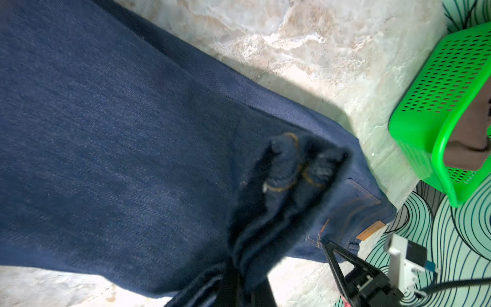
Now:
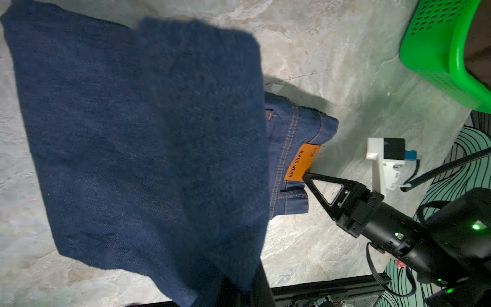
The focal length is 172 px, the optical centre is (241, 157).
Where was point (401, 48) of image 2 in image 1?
[391, 118]
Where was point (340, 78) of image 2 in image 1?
hidden
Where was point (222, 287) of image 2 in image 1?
on the gripper
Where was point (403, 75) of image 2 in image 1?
[386, 141]
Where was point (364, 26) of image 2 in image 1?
[371, 91]
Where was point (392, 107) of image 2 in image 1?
[372, 165]
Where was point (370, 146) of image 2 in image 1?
moved
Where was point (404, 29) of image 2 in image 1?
[396, 103]
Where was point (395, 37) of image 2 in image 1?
[389, 108]
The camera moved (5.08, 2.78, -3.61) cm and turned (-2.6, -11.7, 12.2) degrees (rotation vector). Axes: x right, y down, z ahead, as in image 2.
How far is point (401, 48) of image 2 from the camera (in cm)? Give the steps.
Same point in image 1: (391, 118)
Lens distortion: small, but non-square pixels can throw off triangulation
Depth ≈ 30.7 cm
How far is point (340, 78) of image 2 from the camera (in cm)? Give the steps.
Same point in image 1: hidden, so can't triangulate
Depth ≈ 29.4 cm
